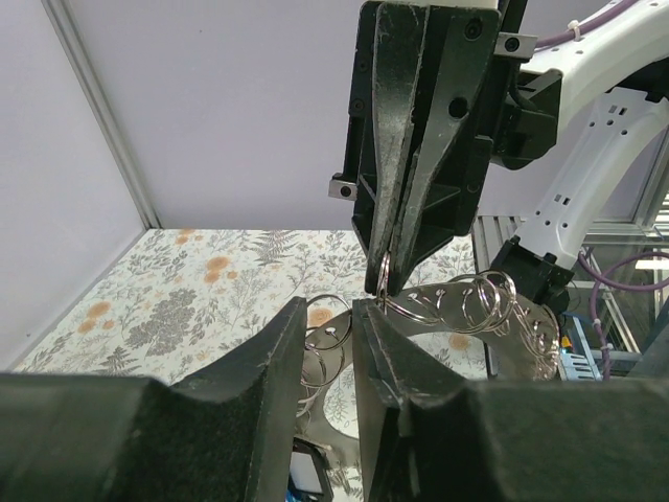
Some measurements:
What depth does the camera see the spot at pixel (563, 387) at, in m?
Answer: I'd estimate 0.033 metres.
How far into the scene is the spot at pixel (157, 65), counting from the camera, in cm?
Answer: 74.9 centimetres or so.
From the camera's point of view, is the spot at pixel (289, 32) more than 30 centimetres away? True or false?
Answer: true
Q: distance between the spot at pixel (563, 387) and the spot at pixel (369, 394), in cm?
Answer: Around 6.1 centimetres, point to point.
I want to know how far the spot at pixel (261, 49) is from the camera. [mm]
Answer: About 697 millimetres from the camera.
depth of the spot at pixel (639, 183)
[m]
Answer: Roughly 0.707 metres.
